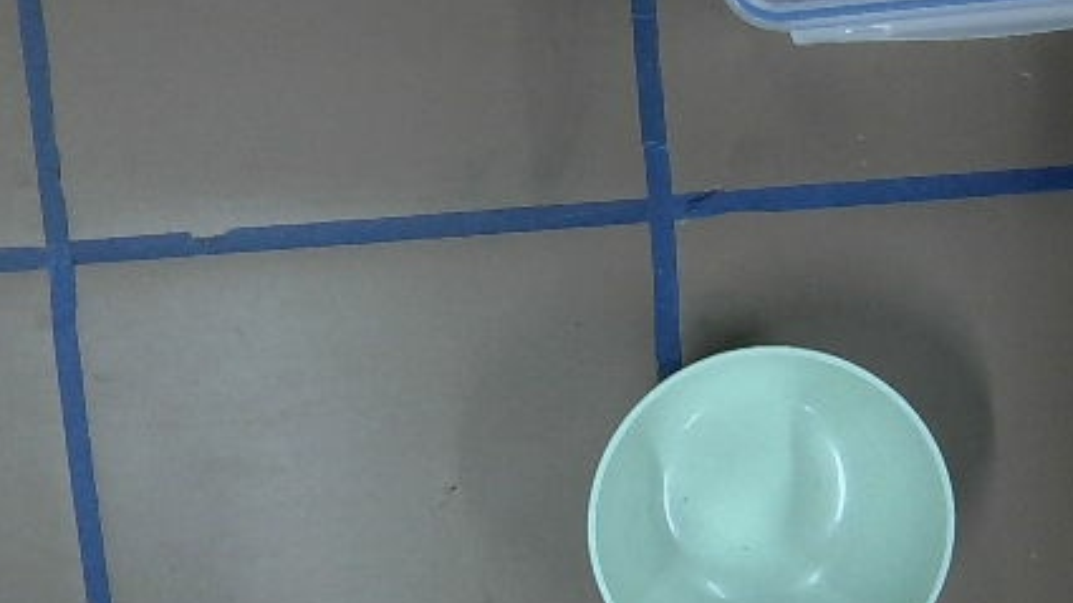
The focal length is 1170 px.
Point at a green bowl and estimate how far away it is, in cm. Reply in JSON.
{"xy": [768, 515], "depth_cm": 48.0}
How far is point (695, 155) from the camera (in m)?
0.467
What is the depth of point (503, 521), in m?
0.486
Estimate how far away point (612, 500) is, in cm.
44.6
